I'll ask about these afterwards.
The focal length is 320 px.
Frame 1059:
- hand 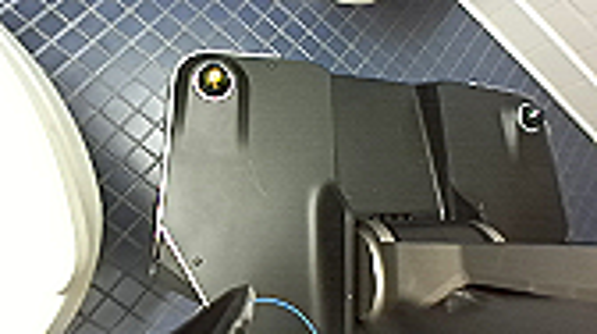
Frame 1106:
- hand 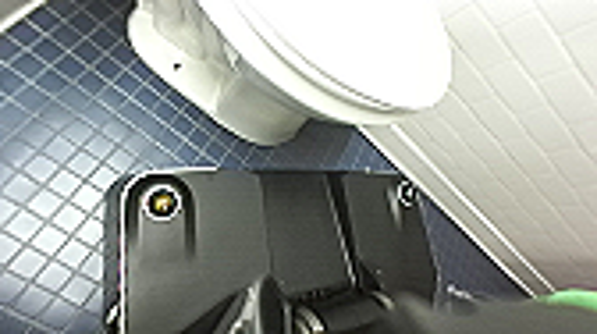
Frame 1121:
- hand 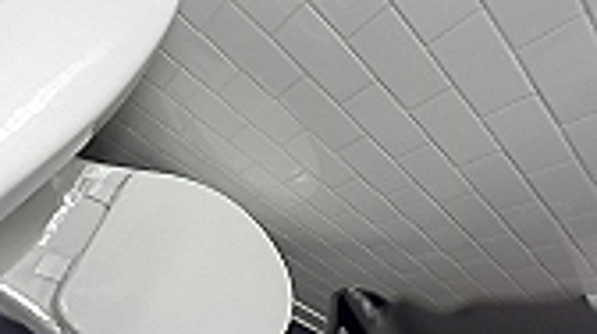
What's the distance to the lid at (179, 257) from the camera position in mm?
598 mm.

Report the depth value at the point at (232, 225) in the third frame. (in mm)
703 mm.

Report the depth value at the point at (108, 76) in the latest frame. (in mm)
238 mm.

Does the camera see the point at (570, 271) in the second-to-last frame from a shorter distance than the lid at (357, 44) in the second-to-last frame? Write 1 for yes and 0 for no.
0

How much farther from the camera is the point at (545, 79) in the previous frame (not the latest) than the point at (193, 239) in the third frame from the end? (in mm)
320 mm.

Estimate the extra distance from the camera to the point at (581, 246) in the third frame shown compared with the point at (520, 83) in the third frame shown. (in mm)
200 mm.

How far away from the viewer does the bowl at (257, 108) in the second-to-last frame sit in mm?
772 mm.

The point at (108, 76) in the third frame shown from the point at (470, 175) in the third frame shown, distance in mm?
565 mm.

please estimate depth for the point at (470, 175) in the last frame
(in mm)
566 mm.

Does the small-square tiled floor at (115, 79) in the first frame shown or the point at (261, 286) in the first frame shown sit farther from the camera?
The small-square tiled floor at (115, 79) in the first frame shown.

